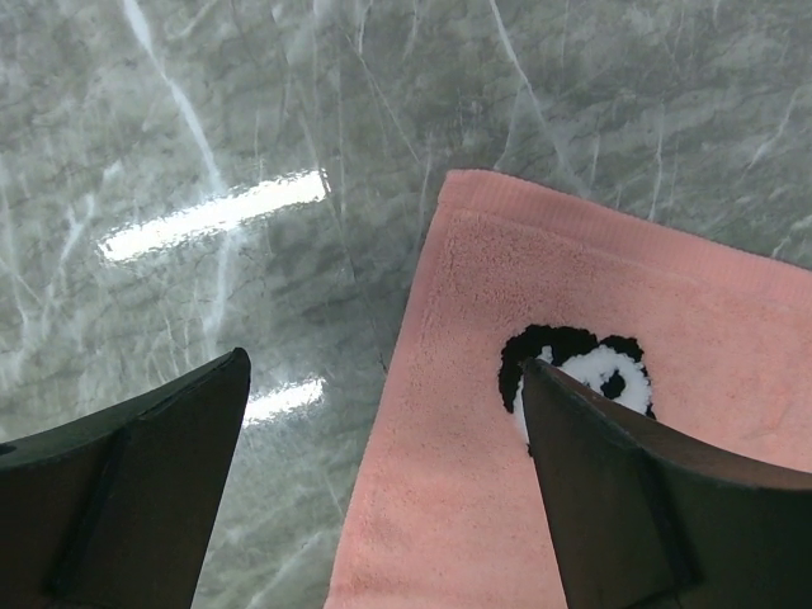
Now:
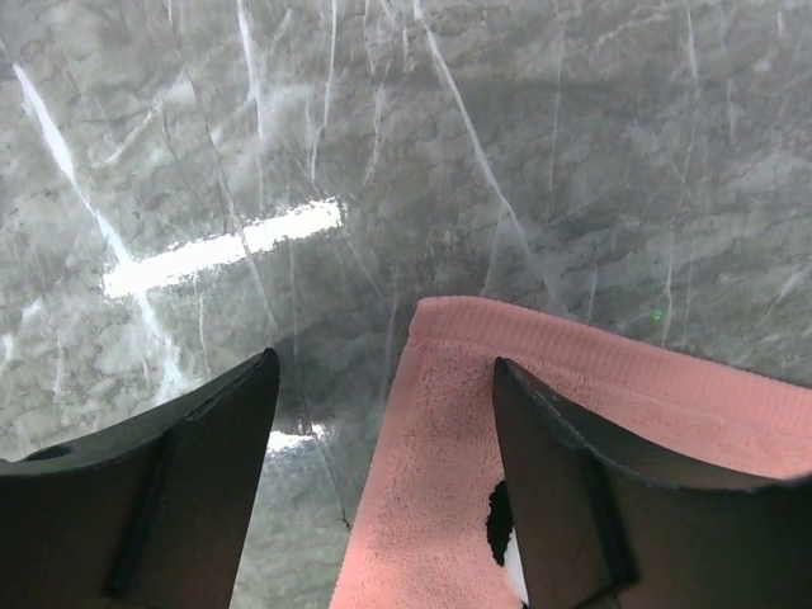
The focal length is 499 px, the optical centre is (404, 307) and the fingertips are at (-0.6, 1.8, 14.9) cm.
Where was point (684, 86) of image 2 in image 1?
out of view
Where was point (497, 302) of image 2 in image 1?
[512, 177]
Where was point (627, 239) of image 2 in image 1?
[625, 110]
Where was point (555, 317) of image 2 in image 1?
[559, 192]
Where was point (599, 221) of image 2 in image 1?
[602, 94]
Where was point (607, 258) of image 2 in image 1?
[608, 127]
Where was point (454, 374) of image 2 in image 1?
[475, 242]
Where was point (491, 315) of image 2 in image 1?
[505, 189]
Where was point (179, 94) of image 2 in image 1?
out of view
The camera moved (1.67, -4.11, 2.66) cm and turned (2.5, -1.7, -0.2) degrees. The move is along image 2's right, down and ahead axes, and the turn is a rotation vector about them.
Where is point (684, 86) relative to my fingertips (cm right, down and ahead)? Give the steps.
In image 1: out of view, so can't triangulate
Depth by eye ≈ 13.8 cm
Right of the camera ≈ 7.9 cm
Down from the camera ≈ -6.2 cm
From the fingertips = (right, down, depth) − fingertips = (7.9, -6.2, 13.8) − (-0.6, 1.8, 14.9) = (8.5, -8.0, -1.1) cm
Would closing now pinch that exact spot? no
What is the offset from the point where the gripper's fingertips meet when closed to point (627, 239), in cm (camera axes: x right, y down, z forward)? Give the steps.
In image 1: (625, 110)
Lens distortion: small
Corrected for the turn = (625, 110) rotated by (-2.5, 1.7, 0.2) degrees = (640, 133)
Parallax in y = 133 − 239 = -106 px
Pixels from centre = 133 − 307 = -174 px
Depth = (focal length × move down − pixels from centre × move ahead) ÷ parallax = (499 × (-4.11) − (-174) × 2.66) ÷ (-106) = (-2050.89 − (-462.84)) ÷ (-106) = -1588.05 ÷ (-106) = 15.0 cm
Right of the camera = (x − centre x) × depth ÷ focal length = (627 − 404) × 15.0 ÷ 499 = 6.7 cm
Down from the camera = (y − centre y) × depth ÷ focal length = (239 − 307) × 15.0 ÷ 499 = -2.0 cm
From the fingertips = (right, down, depth) − fingertips = (6.7, -2.0, 15.0) − (-0.6, 1.8, 14.9) = (7.3, -3.8, 0.1) cm
Would closing now pinch that exact spot? no
